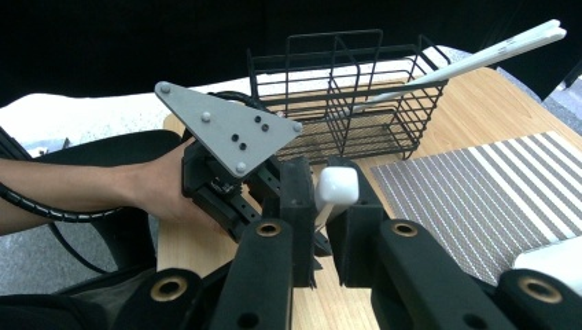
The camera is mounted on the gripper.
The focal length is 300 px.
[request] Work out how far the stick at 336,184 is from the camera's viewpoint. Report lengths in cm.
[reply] 7.5 centimetres.
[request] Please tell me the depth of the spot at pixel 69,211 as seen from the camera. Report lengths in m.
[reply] 0.307 metres.
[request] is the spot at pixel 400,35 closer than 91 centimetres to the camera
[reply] Nope.
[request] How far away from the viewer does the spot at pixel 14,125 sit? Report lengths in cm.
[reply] 137.0 centimetres.
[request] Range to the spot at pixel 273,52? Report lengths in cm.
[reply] 123.9 centimetres.
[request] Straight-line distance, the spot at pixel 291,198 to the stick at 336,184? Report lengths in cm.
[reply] 1.4 centimetres.
